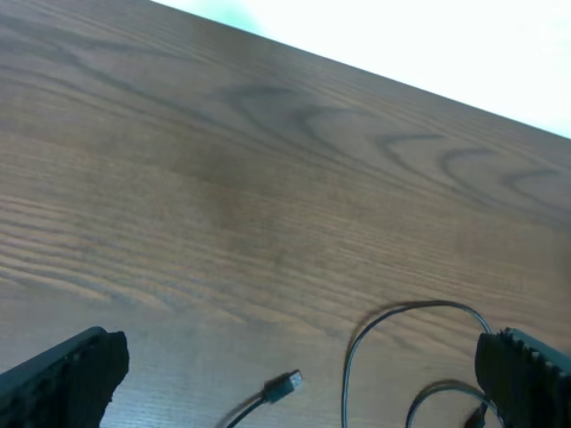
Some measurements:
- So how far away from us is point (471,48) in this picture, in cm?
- Estimated at 45.4 centimetres.
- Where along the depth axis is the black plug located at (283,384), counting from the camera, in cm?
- The camera is 38.9 centimetres from the black plug located at (283,384).
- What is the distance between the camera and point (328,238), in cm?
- Estimated at 44.6 centimetres.
